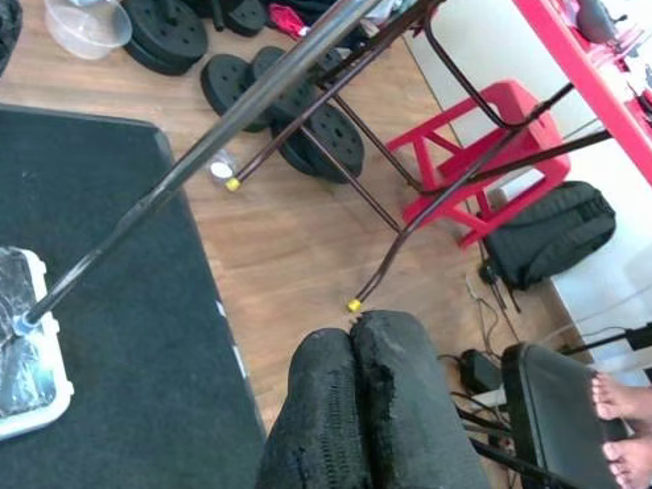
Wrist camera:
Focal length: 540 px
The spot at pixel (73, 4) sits 1033 mm from the camera.
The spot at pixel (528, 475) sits 806 mm from the camera.
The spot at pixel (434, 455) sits 65 mm from the camera.
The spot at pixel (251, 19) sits 1414 mm from the camera.
